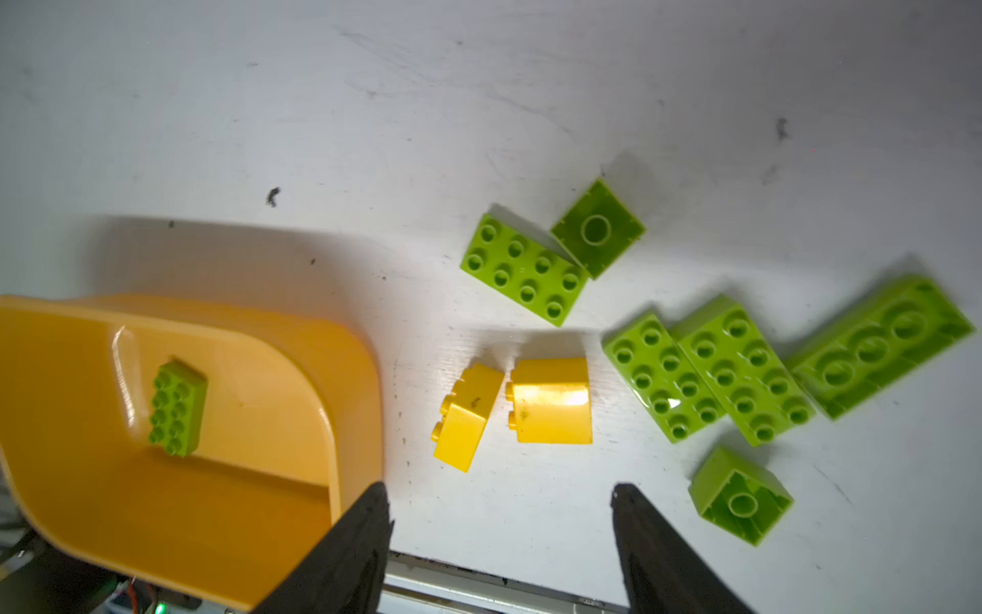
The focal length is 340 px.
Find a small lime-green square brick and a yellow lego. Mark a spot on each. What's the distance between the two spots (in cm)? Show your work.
Small lime-green square brick: at (179, 382), depth ~ 24.5 cm
Yellow lego: at (547, 389), depth ~ 17.3 cm
Offset in the image plane ~ 25.1 cm
Depth offset = 24.5 - 17.3 = 7.2 cm
Straight-line distance = sqrt(offset in the image plane**2 + depth offset**2) = sqrt(25.1**2 + 7.2**2) = 26.1 cm
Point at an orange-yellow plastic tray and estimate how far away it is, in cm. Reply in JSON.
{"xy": [209, 523], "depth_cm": 23.3}
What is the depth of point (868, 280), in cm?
16.3
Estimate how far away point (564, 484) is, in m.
0.219
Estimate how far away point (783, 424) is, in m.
0.166
